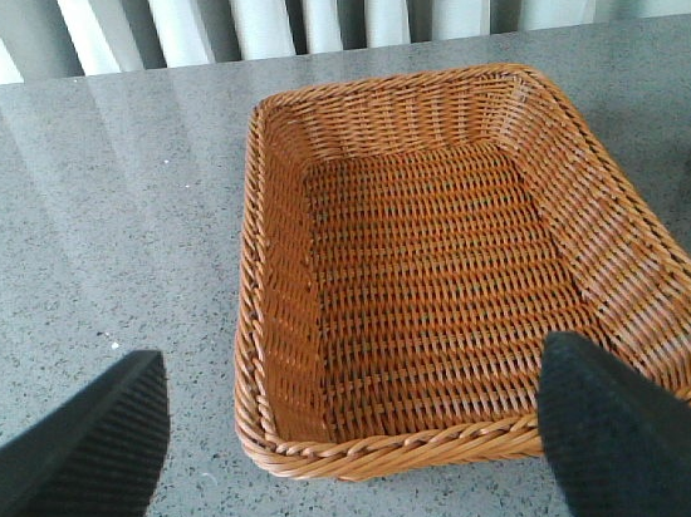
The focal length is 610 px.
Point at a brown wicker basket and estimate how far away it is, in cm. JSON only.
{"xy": [441, 218], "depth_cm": 45.2}
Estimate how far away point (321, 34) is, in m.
0.70
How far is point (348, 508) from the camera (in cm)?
30.6
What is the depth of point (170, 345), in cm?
39.3
